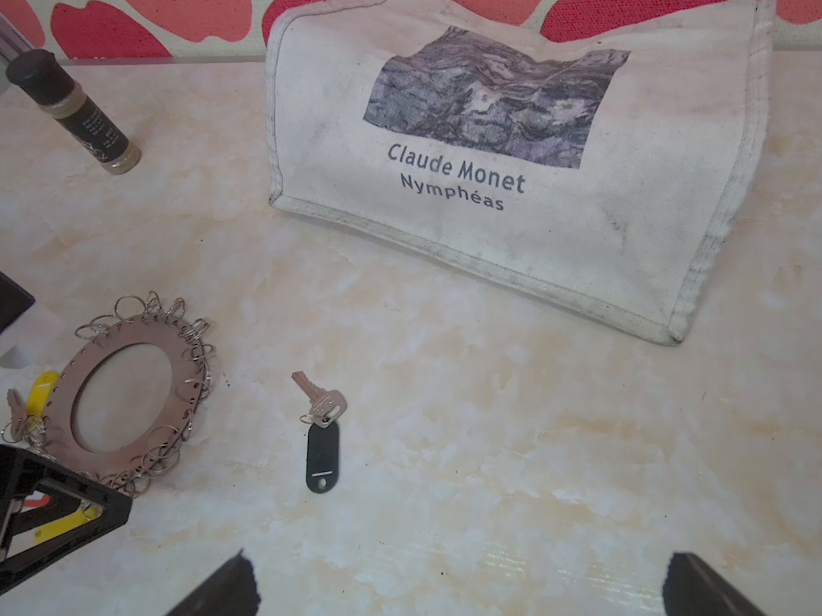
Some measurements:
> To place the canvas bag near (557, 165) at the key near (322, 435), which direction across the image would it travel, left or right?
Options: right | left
left
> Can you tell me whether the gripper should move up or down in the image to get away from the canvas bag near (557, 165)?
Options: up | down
down
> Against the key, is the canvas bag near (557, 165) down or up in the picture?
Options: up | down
up
